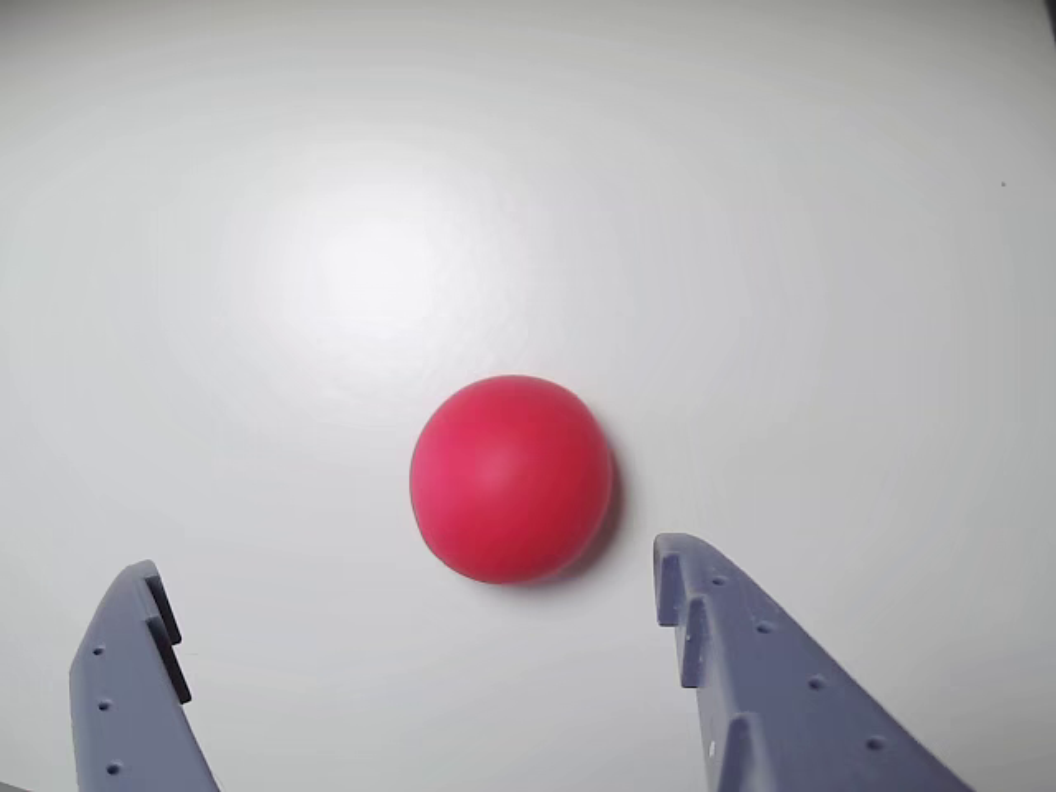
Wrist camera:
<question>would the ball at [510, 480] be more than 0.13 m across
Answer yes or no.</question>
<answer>no</answer>
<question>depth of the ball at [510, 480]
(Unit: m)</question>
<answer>0.233 m</answer>
